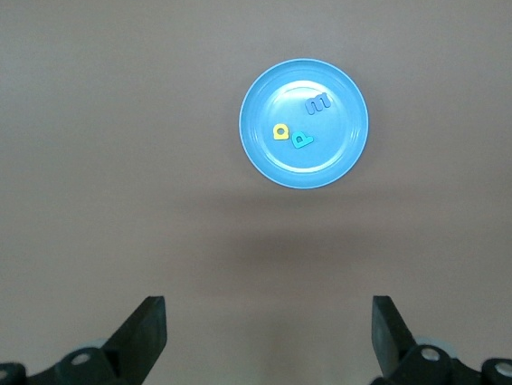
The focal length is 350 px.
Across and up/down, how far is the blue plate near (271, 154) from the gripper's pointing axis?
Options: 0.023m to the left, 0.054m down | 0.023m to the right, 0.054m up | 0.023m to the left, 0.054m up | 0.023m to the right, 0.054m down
0.023m to the left, 0.054m up
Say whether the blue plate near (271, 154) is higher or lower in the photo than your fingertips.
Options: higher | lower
higher
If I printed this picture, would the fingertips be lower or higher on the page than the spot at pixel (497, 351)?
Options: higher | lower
higher
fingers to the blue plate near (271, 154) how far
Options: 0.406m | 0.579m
0.406m
